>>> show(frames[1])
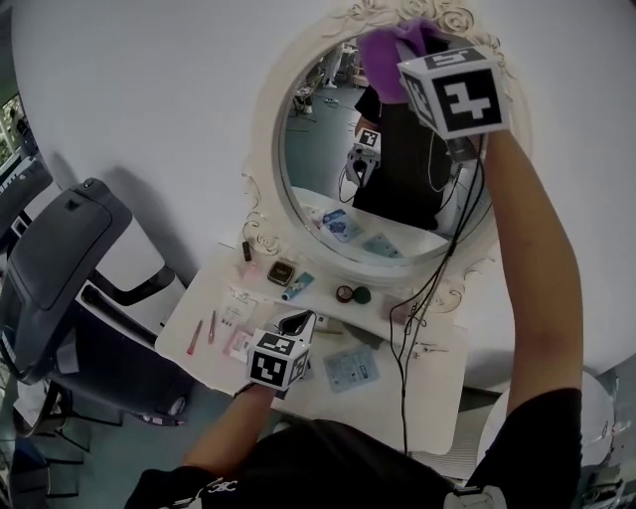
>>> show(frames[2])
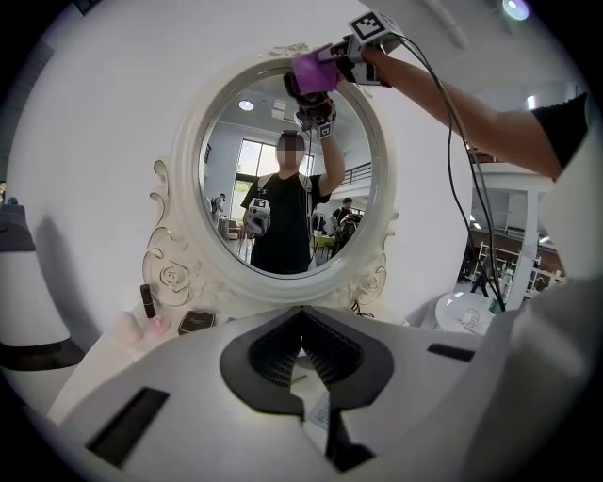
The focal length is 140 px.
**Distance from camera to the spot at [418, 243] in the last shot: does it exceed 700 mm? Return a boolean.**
False

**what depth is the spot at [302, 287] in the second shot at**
326 mm

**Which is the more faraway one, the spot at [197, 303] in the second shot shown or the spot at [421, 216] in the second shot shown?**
The spot at [421, 216] in the second shot shown

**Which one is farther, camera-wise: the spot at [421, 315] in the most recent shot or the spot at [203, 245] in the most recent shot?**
The spot at [421, 315] in the most recent shot

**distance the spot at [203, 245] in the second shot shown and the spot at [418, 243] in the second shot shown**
663 mm

